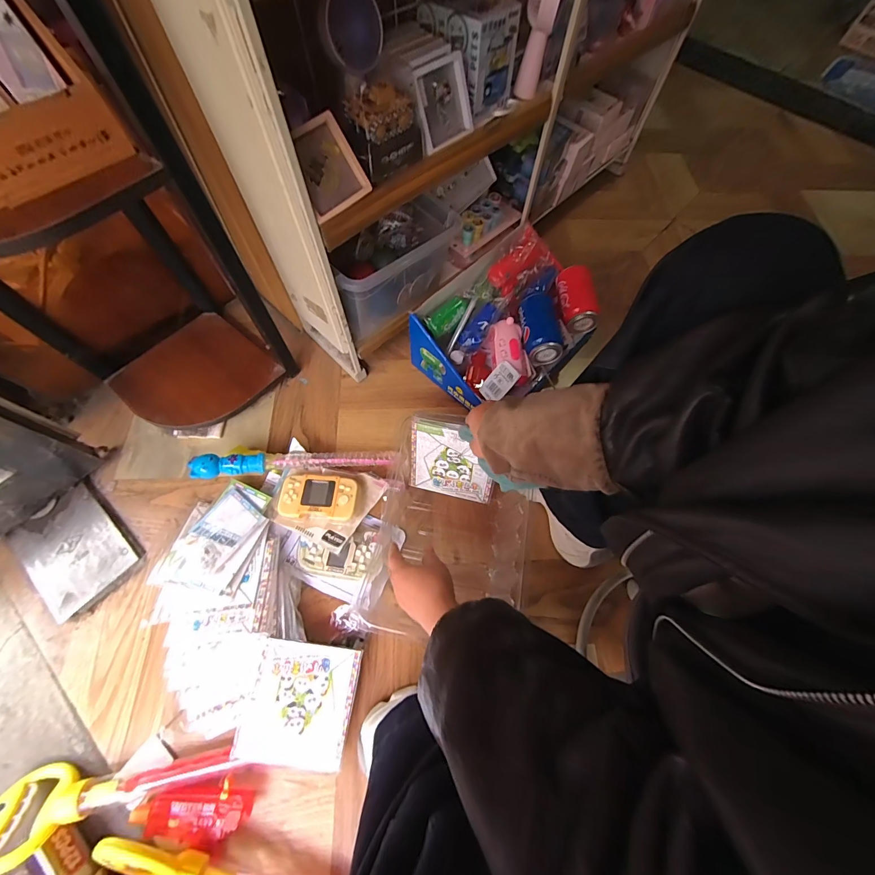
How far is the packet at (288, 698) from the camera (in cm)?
51.1
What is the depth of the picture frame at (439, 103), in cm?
50.1
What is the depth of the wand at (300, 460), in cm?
64.2
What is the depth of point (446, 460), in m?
0.60
